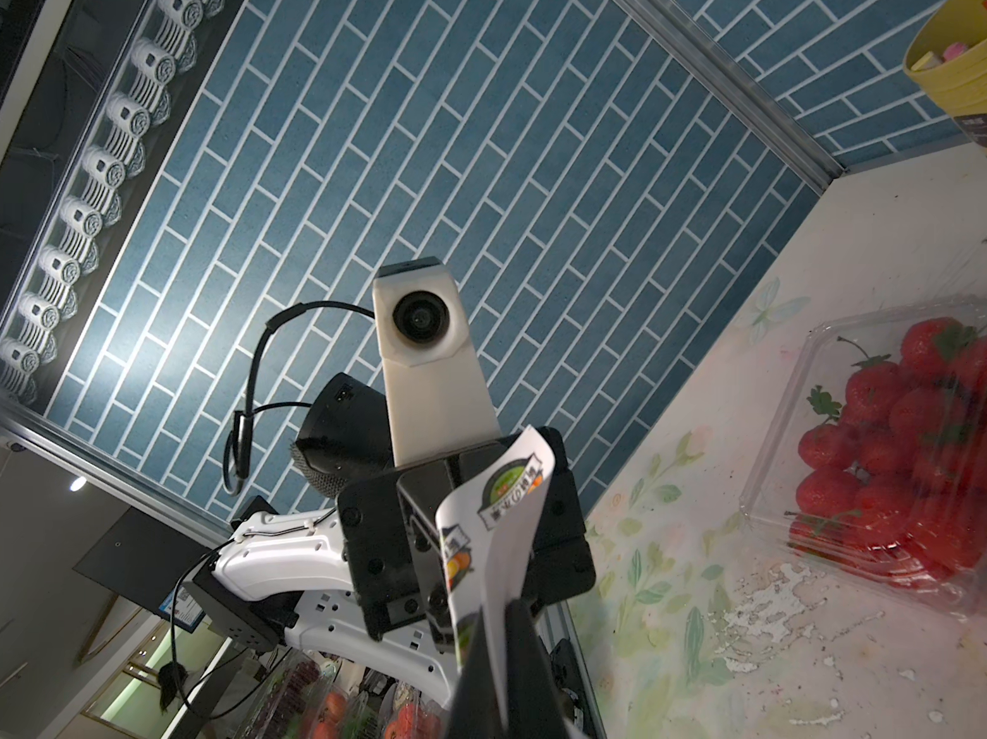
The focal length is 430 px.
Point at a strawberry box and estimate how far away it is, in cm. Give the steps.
Position in the image: (900, 484)
Edge pixels: (865, 581), (981, 299)
Apparent size = √((981 - 865)² + (581 - 299)²) = 305 px
Physical size ≈ 20.7 cm
Distance from the camera = focal length · physical size / apparent size = 430 · 20.7 / 305 = 29.2 cm
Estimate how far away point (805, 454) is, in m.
0.362
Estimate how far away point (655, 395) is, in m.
0.743
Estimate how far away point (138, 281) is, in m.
0.663
